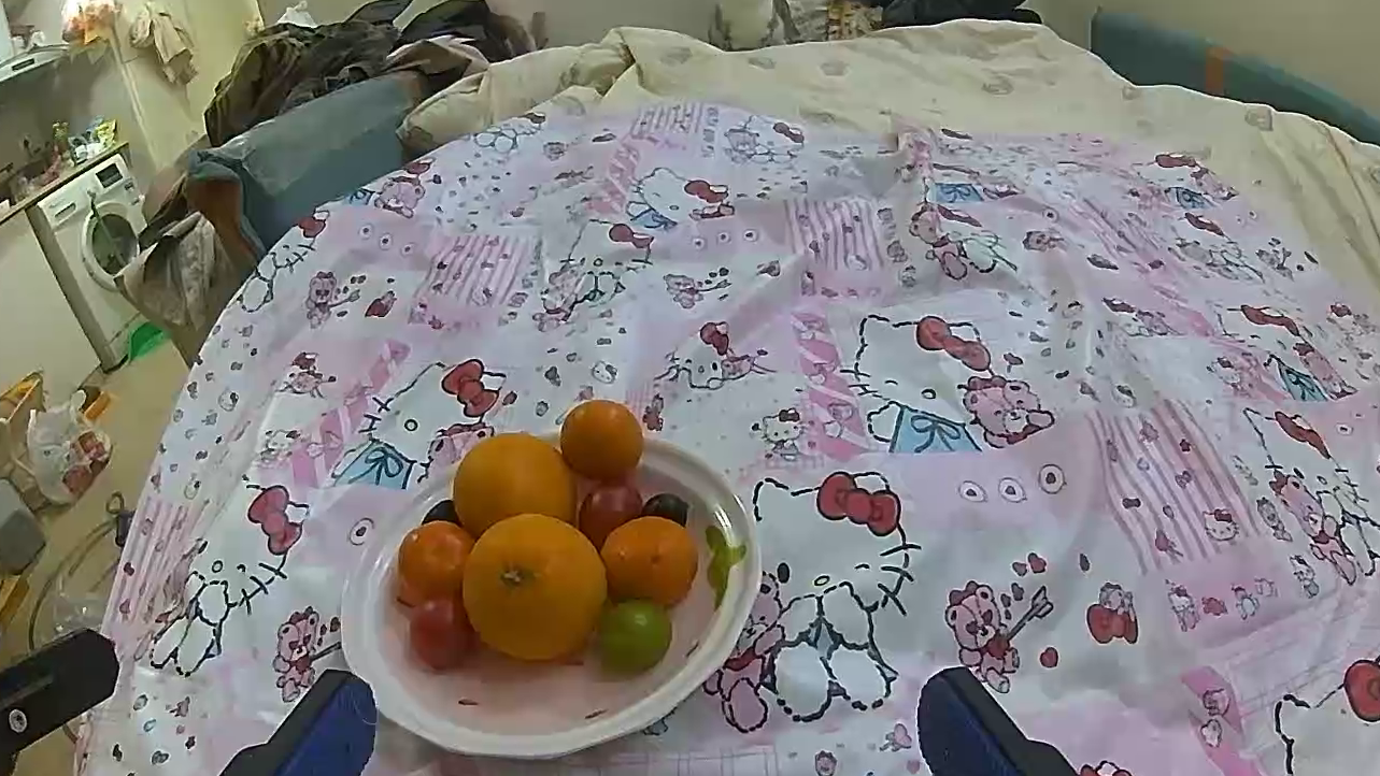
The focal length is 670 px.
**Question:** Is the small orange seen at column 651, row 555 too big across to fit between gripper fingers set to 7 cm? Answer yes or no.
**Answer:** No

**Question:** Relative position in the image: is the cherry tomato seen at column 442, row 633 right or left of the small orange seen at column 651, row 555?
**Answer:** Left

